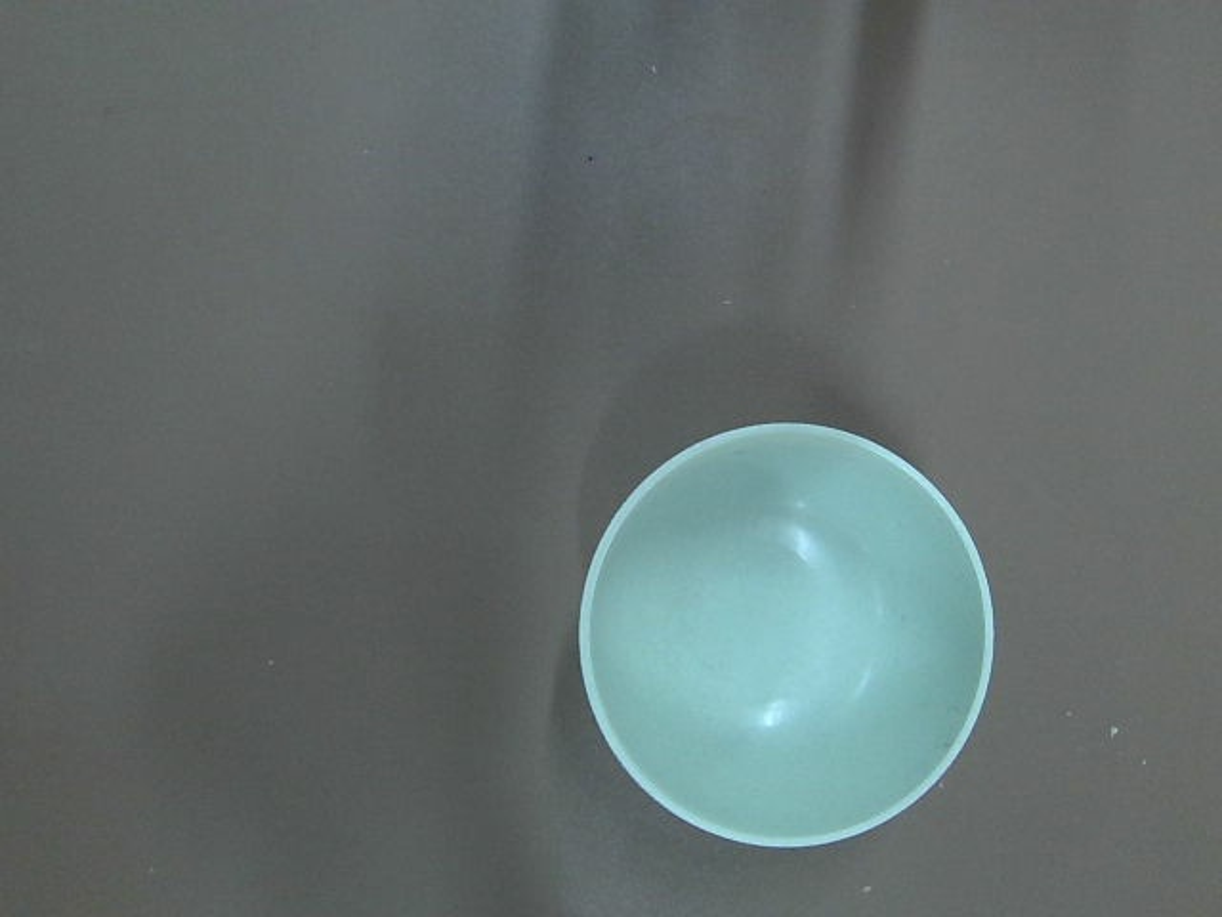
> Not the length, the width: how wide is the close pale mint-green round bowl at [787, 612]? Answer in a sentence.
The real-world width of the close pale mint-green round bowl at [787, 612] is close to 13.5 cm.
